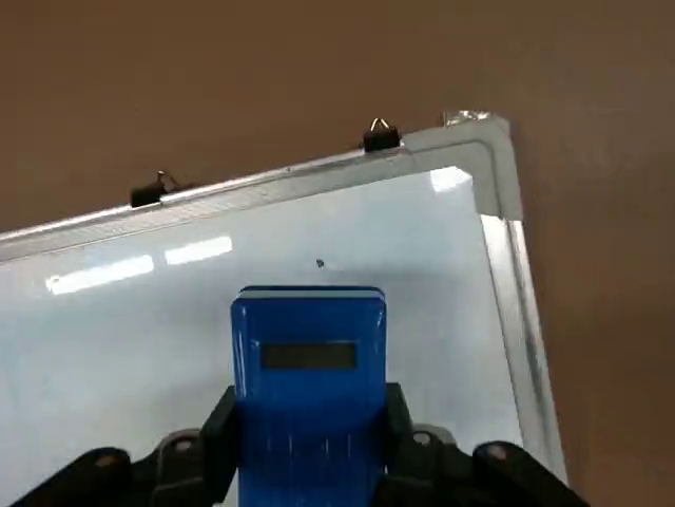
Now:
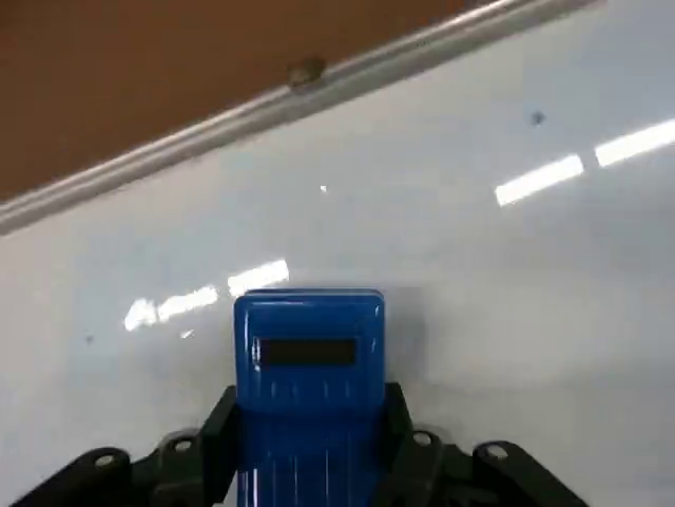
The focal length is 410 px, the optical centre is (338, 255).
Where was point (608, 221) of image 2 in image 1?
hidden
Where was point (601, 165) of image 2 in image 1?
hidden
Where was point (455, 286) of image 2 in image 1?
hidden
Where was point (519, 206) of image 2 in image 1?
hidden
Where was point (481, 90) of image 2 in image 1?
[297, 217]
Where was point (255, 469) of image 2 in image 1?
moved
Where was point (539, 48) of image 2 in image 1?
[343, 191]
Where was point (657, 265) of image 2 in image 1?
[409, 370]
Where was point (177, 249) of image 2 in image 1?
[48, 313]
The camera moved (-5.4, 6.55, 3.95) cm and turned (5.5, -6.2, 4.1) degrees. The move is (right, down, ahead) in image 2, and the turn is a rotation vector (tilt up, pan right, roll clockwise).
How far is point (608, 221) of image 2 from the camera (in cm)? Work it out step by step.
In image 1: hidden, so can't triangulate
Depth by eye: about 14.6 cm
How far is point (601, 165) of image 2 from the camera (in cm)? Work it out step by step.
In image 1: hidden, so can't triangulate
Depth by eye: about 14.7 cm
